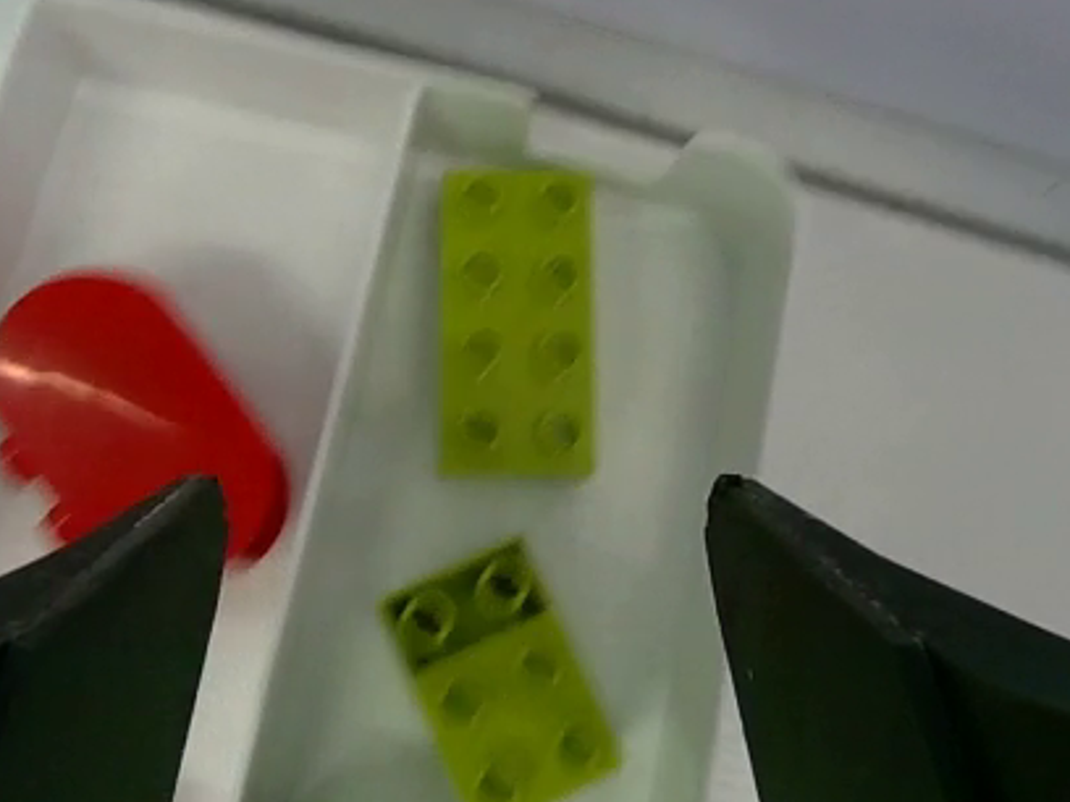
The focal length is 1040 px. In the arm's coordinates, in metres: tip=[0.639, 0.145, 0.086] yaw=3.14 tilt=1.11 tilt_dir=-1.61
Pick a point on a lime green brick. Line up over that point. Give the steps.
Lime green brick: at (517, 418)
Spot straight below the gripper: (444, 539)
Offset right in the picture ≈ 0.013 m
Offset up in the picture ≈ 0.021 m
Picture right, in the arm's axes = (cos(yaw), sin(yaw)) = (cos(3.14), sin(3.14)) = (-1.000, 0.002)
Picture up, in the arm's axes = (-sin(yaw), cos(yaw)) = (-0.002, -1.000)
Move = offset right × picture right + offset up × picture up = 0.013 × (-1.000, 0.002) + 0.021 × (-0.002, -1.000) = (-0.013, -0.021) m
Target = tip + move = (0.639, 0.145) + (-0.013, -0.021) = (0.626, 0.124) m
Length of the move = √((-0.013)² + (-0.021)²) = 0.025 m
Lined up already (within 0.02 m)? 0.025 ≥ 0.02, so no
